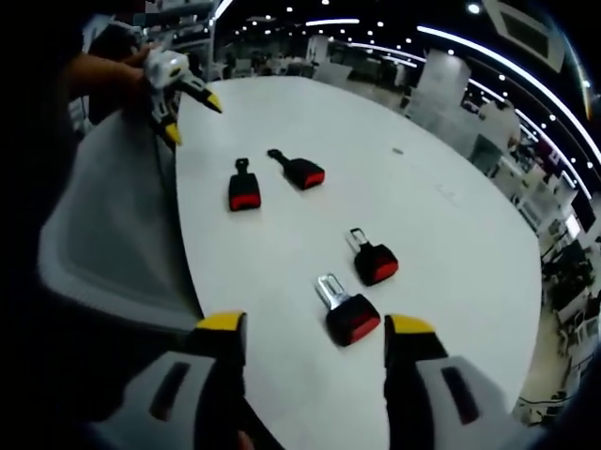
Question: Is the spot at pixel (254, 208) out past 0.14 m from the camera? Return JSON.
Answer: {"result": true}

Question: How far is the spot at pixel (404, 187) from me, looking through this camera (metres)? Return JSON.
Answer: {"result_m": 0.417}

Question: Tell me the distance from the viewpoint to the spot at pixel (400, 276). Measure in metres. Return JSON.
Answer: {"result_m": 0.260}

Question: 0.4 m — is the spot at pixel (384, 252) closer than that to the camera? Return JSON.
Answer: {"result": true}

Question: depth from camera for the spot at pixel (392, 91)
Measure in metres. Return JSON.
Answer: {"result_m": 3.322}

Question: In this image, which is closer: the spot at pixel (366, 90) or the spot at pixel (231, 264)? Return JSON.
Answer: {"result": "spot at pixel (231, 264)"}

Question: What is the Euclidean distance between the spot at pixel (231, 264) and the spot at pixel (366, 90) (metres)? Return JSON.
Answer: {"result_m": 5.154}

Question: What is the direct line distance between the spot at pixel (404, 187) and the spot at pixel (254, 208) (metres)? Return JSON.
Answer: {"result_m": 0.334}

